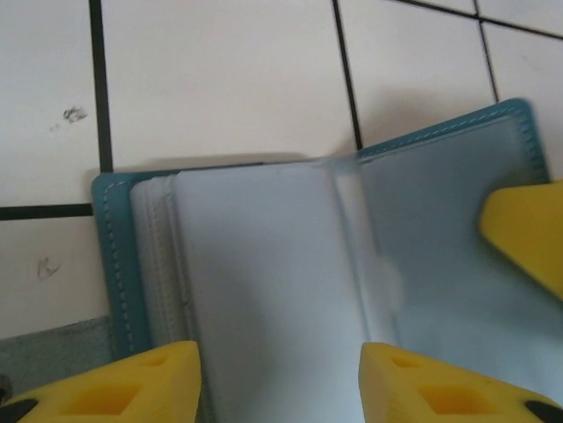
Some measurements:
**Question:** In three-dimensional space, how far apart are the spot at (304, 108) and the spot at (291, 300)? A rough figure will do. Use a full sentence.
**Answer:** A straight line from the spot at (304, 108) to the spot at (291, 300) would be 8 centimetres long.

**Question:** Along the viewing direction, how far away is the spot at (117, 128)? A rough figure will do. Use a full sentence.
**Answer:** Seen from the camera, the spot at (117, 128) lies at a depth of 12 centimetres.

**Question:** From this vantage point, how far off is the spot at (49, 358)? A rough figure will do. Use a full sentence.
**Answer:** In camera coordinates, the spot at (49, 358) has a depth of 10 centimetres.

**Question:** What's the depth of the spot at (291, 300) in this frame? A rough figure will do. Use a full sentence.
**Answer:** From where the picture was taken, the spot at (291, 300) is about 12 centimetres away.

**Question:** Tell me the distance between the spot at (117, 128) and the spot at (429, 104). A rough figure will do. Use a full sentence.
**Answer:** Between the spot at (117, 128) and the spot at (429, 104), the distance is 14 centimetres.

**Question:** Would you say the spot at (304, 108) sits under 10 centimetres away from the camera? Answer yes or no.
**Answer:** no

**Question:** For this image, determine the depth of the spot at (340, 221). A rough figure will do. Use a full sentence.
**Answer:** In this image, the depth of the spot at (340, 221) is roughly 14 centimetres.

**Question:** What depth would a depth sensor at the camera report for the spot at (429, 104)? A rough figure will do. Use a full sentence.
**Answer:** The image puts the spot at (429, 104) at a depth of 19 centimetres.

